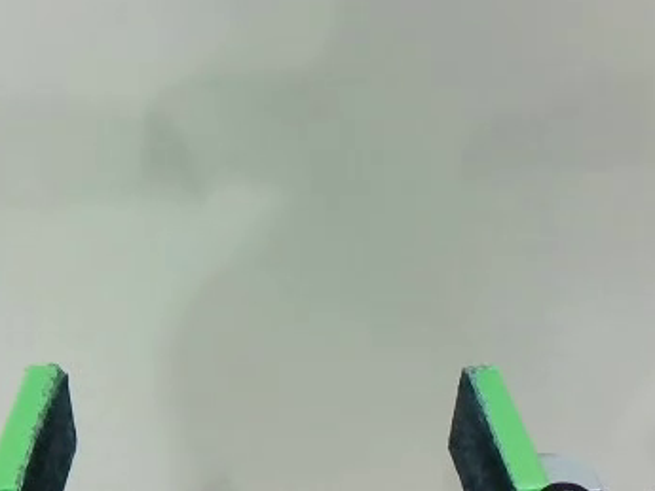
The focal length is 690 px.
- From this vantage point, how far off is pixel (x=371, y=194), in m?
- 0.255 metres
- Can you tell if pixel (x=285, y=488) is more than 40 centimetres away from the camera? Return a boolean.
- false
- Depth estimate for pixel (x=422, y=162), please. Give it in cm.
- 25.6 centimetres
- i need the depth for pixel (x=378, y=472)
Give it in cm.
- 27.4 centimetres
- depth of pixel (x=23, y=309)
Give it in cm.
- 24.3 centimetres
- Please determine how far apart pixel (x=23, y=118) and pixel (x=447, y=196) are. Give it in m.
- 0.163 metres
